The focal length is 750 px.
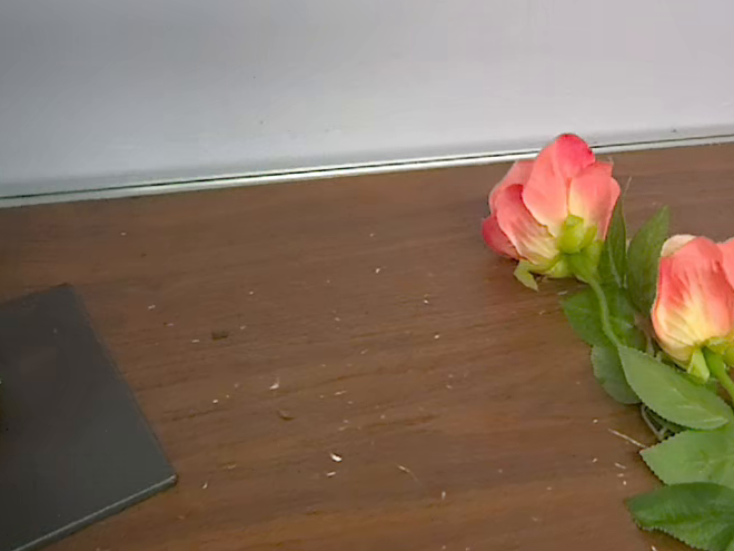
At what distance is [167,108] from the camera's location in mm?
523

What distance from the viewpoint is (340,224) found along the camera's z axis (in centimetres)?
47.0

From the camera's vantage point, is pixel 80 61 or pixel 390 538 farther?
pixel 80 61

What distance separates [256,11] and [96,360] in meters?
0.213

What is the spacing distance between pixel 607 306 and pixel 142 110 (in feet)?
0.987

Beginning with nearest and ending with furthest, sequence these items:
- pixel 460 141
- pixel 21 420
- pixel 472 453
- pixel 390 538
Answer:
pixel 390 538 → pixel 472 453 → pixel 21 420 → pixel 460 141

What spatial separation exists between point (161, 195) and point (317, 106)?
105 mm

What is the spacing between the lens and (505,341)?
1.258 ft

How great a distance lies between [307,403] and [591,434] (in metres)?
0.129

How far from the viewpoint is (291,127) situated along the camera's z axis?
1.750 ft

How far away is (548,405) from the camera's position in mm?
347

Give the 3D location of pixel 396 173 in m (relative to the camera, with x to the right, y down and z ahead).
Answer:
(0.024, -0.059, 0.510)

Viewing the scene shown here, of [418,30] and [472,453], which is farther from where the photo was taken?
[418,30]

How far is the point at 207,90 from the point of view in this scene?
51.8 centimetres

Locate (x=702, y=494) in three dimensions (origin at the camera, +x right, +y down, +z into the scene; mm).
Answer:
(139, 88, 289)

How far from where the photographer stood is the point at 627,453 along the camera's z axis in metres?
0.319

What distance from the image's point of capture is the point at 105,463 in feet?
1.133
